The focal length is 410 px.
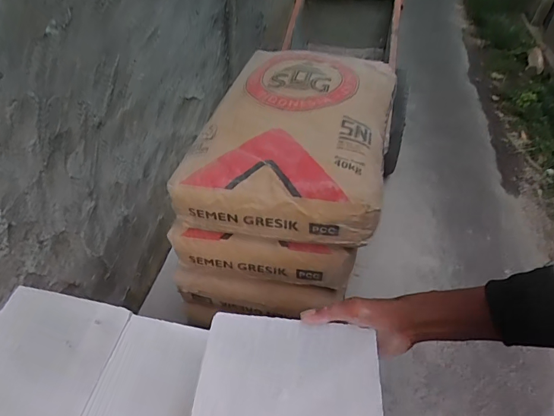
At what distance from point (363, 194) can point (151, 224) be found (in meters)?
0.724

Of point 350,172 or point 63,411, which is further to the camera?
point 350,172

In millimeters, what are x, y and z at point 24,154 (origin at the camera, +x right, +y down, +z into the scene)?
(-401, -85, 649)

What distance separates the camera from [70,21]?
2.261 ft

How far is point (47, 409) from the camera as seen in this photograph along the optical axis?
0.556 meters

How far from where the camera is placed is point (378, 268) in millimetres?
1854

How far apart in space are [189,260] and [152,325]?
0.661 ft

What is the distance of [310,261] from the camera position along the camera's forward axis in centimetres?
76.0

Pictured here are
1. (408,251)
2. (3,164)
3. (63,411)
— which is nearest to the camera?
(63,411)

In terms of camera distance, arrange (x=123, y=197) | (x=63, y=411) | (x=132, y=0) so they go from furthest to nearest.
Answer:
(x=123, y=197) → (x=132, y=0) → (x=63, y=411)

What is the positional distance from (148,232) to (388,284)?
1163 mm

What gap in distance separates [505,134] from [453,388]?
65.97 inches

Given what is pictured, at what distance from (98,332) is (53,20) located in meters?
0.500

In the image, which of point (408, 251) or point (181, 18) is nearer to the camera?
point (181, 18)

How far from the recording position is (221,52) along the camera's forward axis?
4.717ft

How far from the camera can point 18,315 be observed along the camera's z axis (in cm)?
62.5

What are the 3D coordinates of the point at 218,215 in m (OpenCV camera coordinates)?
(-0.101, 0.013, 0.709)

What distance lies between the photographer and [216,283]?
841 mm

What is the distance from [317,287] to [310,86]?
0.402 meters

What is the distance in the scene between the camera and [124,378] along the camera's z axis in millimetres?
575

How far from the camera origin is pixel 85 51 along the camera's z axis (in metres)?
0.732

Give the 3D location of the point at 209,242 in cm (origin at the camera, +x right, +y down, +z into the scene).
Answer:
(-12.8, 6.7, 78.1)
